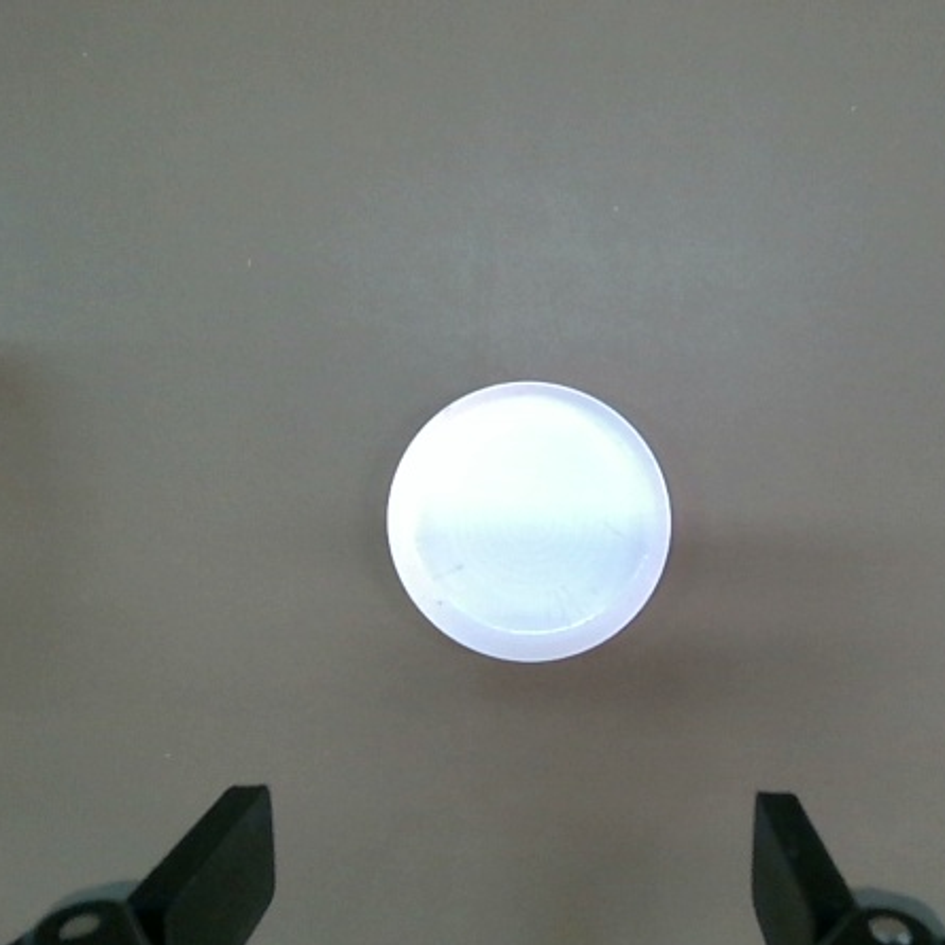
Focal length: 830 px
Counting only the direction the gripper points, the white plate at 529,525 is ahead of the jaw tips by 0.384 m.
